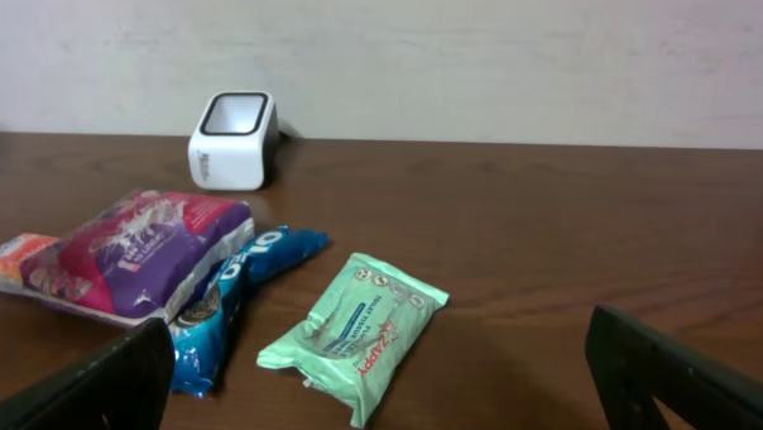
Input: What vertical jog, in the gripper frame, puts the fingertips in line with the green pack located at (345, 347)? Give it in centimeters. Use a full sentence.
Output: In the gripper's own frame, the vertical correction needed to align with the green pack located at (345, 347) is 11.9 cm down.
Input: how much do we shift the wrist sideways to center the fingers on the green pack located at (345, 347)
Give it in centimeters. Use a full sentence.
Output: The TCP must translate sideways to align with the green pack located at (345, 347), by 1.7 cm to the left.
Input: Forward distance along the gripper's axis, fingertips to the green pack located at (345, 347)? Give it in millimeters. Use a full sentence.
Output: The green pack located at (345, 347) lies ahead of the gripper tips, along the gripper axis, by 123 mm.
